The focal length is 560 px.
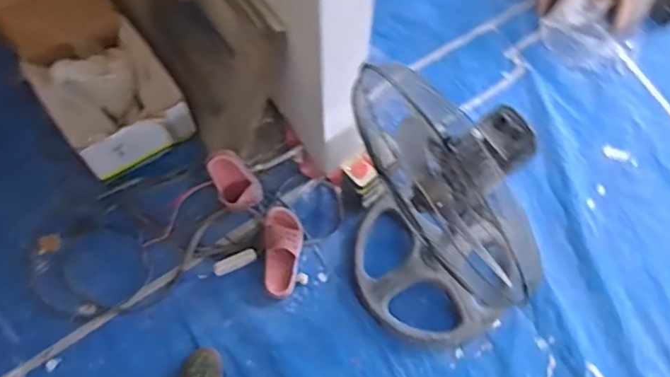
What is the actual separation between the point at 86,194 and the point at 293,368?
2.596ft

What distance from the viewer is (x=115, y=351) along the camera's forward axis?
1.506 metres

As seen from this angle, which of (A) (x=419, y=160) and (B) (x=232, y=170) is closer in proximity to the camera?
(A) (x=419, y=160)

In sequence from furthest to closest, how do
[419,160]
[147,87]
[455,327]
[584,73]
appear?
[584,73], [147,87], [455,327], [419,160]

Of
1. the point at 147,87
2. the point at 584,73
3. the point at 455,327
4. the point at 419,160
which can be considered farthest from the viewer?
the point at 584,73

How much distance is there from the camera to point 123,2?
1.704m

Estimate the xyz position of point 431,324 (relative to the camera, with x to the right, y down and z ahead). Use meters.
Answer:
(0.271, 0.381, 1.522)

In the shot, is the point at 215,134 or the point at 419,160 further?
the point at 215,134

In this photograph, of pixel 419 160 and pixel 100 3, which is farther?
pixel 100 3

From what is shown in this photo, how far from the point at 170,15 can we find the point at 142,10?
8.9 cm

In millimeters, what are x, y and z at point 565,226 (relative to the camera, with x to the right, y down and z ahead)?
(714, 119, 1659)

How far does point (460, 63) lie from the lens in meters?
1.883

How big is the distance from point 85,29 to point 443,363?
4.675 feet

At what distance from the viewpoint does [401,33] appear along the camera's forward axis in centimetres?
191.9

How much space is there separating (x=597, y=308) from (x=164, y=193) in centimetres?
131.7

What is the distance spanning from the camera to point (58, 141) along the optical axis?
1.774 metres

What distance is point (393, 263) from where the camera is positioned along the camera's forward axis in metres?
1.575

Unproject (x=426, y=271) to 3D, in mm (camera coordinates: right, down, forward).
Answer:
(259, 236, 1536)

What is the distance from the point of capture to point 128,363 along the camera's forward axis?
1.482 m

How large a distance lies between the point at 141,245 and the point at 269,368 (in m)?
0.494

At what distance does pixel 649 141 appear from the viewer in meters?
1.763

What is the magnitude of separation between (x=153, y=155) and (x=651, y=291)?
1574 millimetres

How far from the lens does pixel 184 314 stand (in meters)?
1.559
